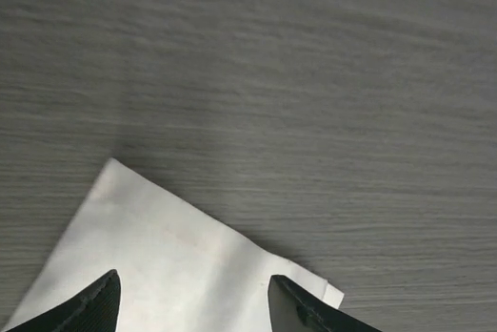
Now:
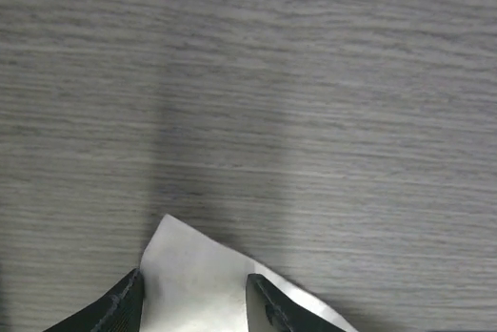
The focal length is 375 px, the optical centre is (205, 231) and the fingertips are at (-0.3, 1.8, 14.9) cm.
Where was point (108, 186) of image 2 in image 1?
[58, 141]
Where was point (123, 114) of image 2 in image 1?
[67, 83]
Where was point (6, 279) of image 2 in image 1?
out of view
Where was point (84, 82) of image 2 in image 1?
[33, 56]
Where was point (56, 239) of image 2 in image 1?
[14, 188]
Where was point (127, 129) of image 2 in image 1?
[72, 94]
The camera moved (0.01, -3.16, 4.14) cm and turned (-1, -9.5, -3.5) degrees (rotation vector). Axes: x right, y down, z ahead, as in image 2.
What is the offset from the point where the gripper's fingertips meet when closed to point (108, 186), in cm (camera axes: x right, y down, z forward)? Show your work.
In image 1: (58, 141)
Lens distortion: small
Without the rotation = (58, 141) rotated by (1, 9.5, 3.5) degrees = (131, 132)
Parallax in y = 132 - 186 = -54 px
Pixels from centre = 132 - 231 = -99 px
Depth = (focal length · move down - pixels from centre · move ahead) / parallax = (375 · (-3.16) - (-99) · 4.14) / (-54) = (-1185 - (-409.86)) / (-54) = -775.14 / (-54) = 14.4 cm
Right of the camera = (x - centre x) · depth / focal length = (108 - 205) · 14.4 / 375 = -3.7 cm
Down from the camera = (y - centre y) · depth / focal length = (186 - 231) · 14.4 / 375 = -1.7 cm
Offset = (right, down, depth) - fingertips = (-3.7, -1.7, 14.4) - (-0.3, 1.8, 14.9) = (-3.4, -3.5, -0.5) cm
Between the fingers? no
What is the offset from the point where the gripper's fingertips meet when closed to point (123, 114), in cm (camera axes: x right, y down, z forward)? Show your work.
In image 1: (67, 83)
Lens distortion: small
Without the rotation = (67, 83) rotated by (1, 9.5, 3.5) degrees = (142, 76)
Parallax in y = 76 - 114 = -38 px
Pixels from centre = 76 - 231 = -155 px
Depth = (focal length · move down - pixels from centre · move ahead) / parallax = (375 · (-3.16) - (-155) · 4.14) / (-38) = (-1185 - (-641.7)) / (-38) = -543.3 / (-38) = 14.3 cm
Right of the camera = (x - centre x) · depth / focal length = (123 - 205) · 14.3 / 375 = -3.1 cm
Down from the camera = (y - centre y) · depth / focal length = (114 - 231) · 14.3 / 375 = -4.5 cm
Offset = (right, down, depth) - fingertips = (-3.1, -4.5, 14.3) - (-0.3, 1.8, 14.9) = (-2.8, -6.3, -0.6) cm
Between the fingers? no
